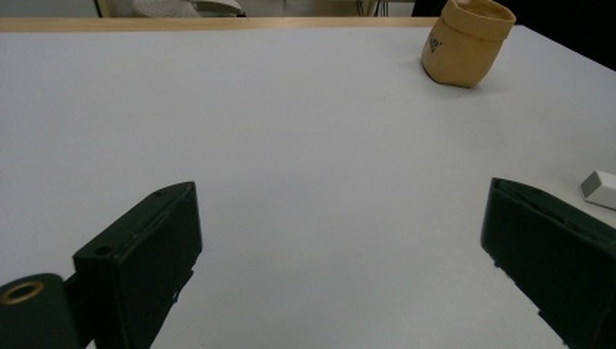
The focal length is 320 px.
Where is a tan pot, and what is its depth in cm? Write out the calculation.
Location: (469, 32)
Endpoints: (434, 25), (494, 57)
Apparent size = √((494 − 434)² + (57 − 25)²) = 68 px
Real size ≈ 7.1 cm
Depth = focal length × real size / apparent size = 320 × 7.1 / 68 = 33.4 cm
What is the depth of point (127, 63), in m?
0.293
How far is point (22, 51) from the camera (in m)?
0.282
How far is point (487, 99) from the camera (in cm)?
34.5
